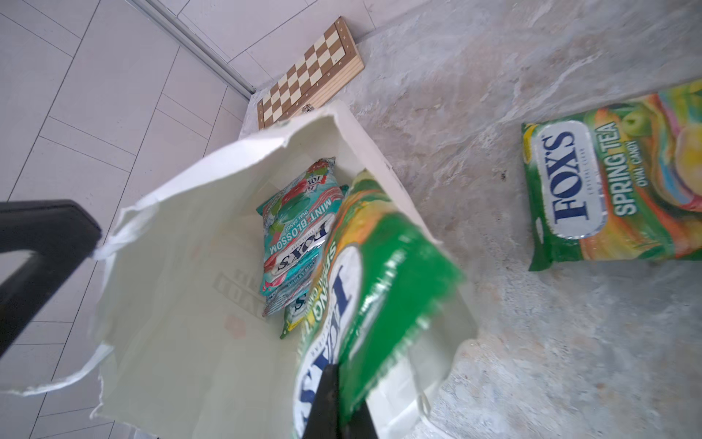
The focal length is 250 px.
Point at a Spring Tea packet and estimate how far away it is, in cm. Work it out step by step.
Position in the image: (612, 160)
Endpoints: (611, 104), (620, 259)
Apparent size = sqrt((620 - 611)**2 + (259 - 104)**2) = 155 px
Actual size ~ 11.7 cm
Distance from the camera = focal length * actual size / apparent size = 250 * 11.7 / 155 = 18.9 cm
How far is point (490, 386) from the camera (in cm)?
21.8
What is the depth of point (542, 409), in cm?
19.6
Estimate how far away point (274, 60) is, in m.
0.591
